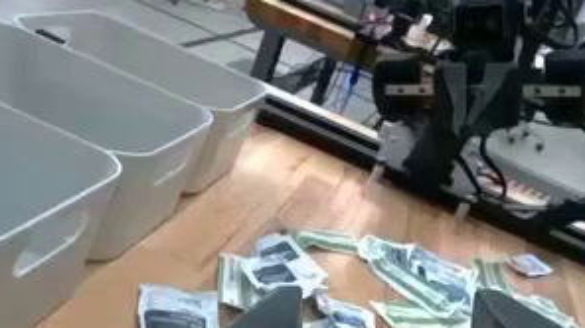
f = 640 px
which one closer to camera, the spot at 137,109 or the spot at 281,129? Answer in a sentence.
I'd say the spot at 137,109.

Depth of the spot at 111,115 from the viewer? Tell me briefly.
About 0.511 metres from the camera.

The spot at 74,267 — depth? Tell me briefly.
Estimated at 0.356 metres.

